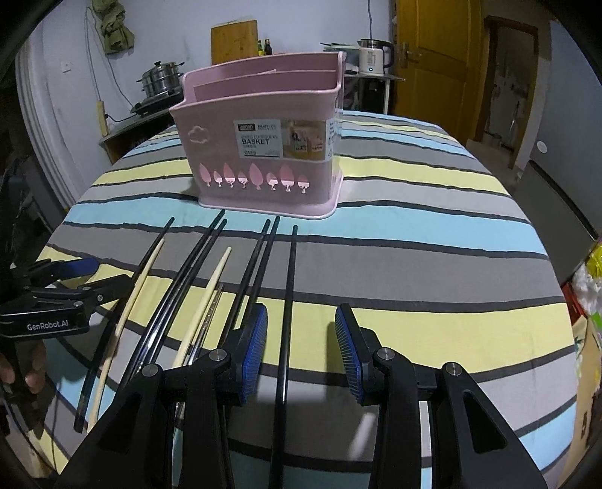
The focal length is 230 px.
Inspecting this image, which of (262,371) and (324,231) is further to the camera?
(324,231)

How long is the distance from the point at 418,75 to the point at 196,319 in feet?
5.614

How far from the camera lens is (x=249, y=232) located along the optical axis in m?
0.193

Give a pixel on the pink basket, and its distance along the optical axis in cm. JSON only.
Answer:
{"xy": [263, 142], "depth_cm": 16.0}

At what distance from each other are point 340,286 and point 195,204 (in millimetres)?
174

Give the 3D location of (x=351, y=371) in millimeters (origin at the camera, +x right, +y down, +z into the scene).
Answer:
(20, 46, 79)

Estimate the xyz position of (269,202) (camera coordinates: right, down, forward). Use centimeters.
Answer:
(-2.7, -4.5, 20.5)

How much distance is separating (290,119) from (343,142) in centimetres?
18.6

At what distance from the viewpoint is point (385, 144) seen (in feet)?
0.966

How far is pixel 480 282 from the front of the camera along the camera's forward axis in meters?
0.139

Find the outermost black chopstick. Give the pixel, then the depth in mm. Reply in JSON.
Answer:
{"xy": [288, 301], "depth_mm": 149}

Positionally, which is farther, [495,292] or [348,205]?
[348,205]

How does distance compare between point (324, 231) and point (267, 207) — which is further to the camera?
point (267, 207)

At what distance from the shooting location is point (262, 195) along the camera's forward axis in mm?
201

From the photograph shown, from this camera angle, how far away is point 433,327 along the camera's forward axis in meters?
0.127

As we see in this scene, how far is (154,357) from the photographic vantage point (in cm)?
12.4

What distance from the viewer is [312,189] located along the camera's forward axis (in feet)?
0.607

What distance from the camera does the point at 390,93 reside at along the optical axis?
1.144 m

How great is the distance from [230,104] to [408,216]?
17.4cm
